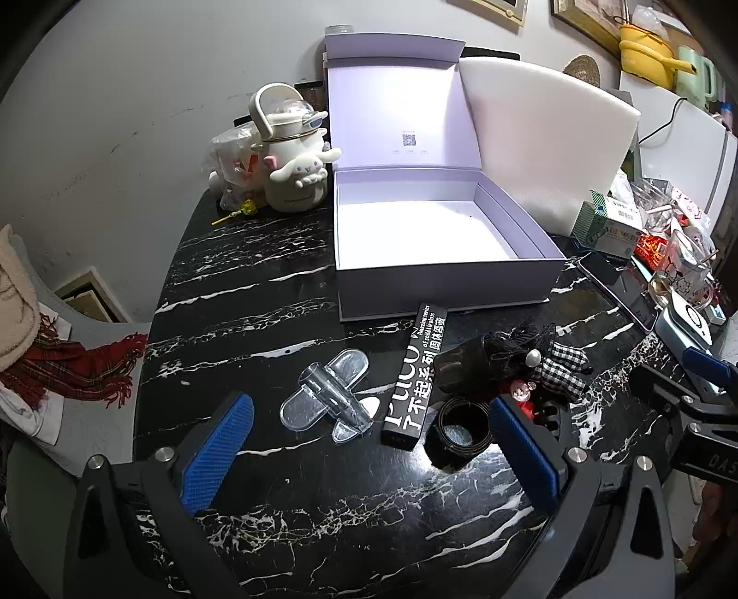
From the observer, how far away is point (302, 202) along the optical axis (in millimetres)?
370

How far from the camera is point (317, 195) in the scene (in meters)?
0.37

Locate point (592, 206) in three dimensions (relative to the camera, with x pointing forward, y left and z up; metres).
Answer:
(0.280, -0.313, 0.146)

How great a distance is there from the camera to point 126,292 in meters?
0.62

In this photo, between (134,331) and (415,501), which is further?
(134,331)

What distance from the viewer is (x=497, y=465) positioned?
6.41 inches

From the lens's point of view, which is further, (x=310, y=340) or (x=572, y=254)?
(x=572, y=254)

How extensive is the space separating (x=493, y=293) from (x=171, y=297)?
0.36m

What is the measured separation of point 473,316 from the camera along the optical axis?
0.833 ft

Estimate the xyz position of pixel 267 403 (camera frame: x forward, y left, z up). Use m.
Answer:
(0.201, 0.077, -0.070)

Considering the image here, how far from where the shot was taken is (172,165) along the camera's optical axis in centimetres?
45.9

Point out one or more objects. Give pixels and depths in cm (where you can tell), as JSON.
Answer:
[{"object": "black marble table", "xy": [258, 295], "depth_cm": 28.0}, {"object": "white cartoon kettle", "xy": [295, 157], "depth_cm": 31.4}, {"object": "curved white foam sheet", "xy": [544, 138], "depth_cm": 27.6}, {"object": "lavender gift box", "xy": [443, 281], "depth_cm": 23.1}, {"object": "black ring-shaped cap", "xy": [461, 429]}, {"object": "pearl", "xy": [533, 357], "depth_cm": 15.0}]

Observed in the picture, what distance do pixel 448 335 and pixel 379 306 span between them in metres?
0.07

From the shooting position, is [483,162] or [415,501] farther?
[483,162]

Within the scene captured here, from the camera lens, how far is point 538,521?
0.421ft

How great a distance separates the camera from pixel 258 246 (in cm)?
34.1

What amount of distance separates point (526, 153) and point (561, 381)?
0.32m

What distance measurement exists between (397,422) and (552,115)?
406mm
